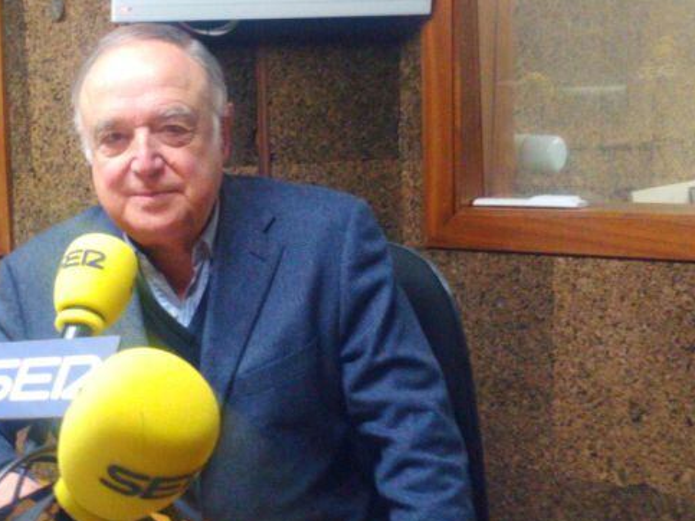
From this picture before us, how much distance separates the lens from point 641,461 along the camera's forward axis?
6.30ft

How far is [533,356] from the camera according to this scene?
2.02 meters

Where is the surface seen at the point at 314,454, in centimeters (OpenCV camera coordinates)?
(-5, 26, 155)

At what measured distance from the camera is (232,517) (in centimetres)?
151

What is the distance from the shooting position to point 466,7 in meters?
2.13

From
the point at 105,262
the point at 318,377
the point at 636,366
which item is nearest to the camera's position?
the point at 105,262

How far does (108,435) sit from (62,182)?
78.1 inches

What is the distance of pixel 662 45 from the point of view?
2.65m

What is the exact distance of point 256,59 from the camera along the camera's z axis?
7.17 ft

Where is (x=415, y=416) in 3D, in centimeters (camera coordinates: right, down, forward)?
(9, 20, 146)

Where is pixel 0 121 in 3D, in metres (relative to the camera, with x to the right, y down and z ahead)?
(-0.77, -0.31, 2.53)

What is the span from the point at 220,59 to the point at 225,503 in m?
1.01

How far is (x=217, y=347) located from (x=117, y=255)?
73 cm

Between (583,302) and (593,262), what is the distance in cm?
7

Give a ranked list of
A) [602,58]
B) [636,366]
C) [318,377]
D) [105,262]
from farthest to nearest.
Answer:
[602,58] > [636,366] > [318,377] > [105,262]

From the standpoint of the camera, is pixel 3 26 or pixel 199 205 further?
pixel 3 26

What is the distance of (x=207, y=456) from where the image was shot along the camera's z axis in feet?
2.02

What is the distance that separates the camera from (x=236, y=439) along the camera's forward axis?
1511 mm

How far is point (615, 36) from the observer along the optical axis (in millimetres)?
2482

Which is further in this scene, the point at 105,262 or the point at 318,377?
the point at 318,377

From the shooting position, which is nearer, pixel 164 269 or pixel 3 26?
pixel 164 269

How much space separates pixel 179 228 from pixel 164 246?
0.06m

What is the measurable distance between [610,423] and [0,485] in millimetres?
1455
